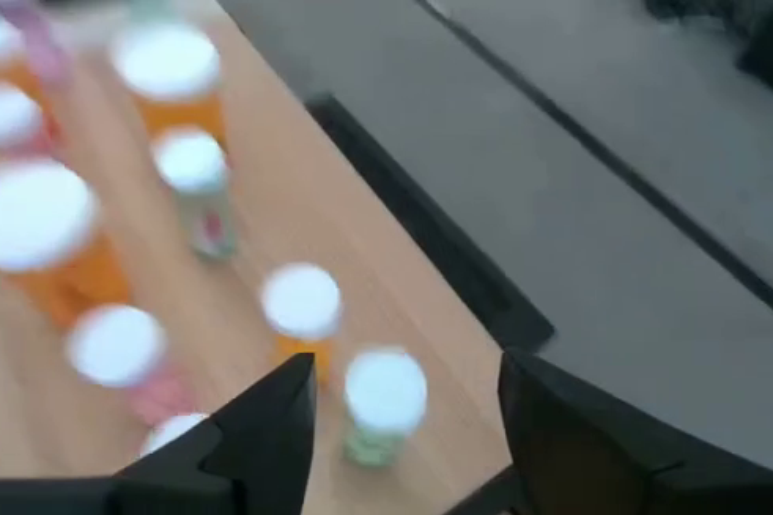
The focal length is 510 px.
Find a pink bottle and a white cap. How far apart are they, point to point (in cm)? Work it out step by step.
Pink bottle: at (118, 344), depth ≈ 15.9 cm
White cap: at (19, 219), depth ≈ 17.7 cm
Offset across the image ≈ 6.0 cm
Depth offset = 17.7 − 15.9 = 1.8 cm
Straight-line distance = √(offset across the image² + depth offset²) = √(6.0² + 1.8²) = 6.3 cm
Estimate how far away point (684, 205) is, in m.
1.547
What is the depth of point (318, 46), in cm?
175.9
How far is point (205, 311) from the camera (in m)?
0.225
